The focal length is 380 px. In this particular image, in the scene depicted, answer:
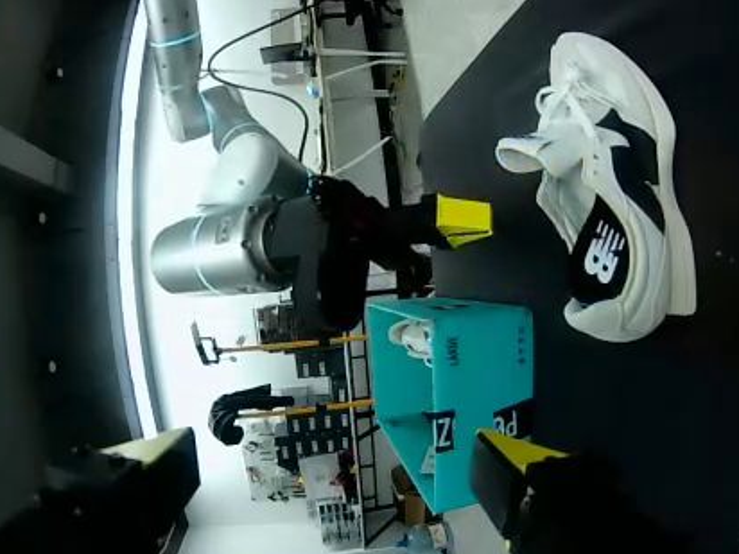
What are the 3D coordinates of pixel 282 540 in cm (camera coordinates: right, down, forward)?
(-77.1, 250.2, 288.5)

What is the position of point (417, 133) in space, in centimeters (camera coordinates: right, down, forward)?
(39.0, -112.9, 281.9)

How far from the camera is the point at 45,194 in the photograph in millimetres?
2229

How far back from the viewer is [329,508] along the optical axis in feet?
9.83

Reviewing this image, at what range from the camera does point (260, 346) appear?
2.49 metres

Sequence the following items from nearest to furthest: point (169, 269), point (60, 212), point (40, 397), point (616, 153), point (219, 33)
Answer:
point (616, 153), point (169, 269), point (40, 397), point (60, 212), point (219, 33)

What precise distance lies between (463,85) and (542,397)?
0.52 metres

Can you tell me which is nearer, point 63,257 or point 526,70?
point 526,70

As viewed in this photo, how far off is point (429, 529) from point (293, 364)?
189.2cm

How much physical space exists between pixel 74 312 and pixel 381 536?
3.50 m

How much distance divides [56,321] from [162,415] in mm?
1386

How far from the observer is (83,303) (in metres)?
2.62

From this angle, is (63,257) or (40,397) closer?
(40,397)

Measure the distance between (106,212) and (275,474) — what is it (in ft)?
9.51

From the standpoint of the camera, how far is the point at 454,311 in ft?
1.74

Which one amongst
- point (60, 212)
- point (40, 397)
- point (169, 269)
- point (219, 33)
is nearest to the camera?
point (169, 269)

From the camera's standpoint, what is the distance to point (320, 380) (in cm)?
298.4

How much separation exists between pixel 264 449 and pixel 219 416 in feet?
3.37

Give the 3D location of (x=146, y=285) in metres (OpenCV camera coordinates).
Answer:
(-2.022, 0.055, 3.014)

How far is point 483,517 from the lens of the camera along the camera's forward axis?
2.08 m

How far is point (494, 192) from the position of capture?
1.859ft

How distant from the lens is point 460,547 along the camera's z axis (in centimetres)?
239.7

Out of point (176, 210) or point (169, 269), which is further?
point (176, 210)
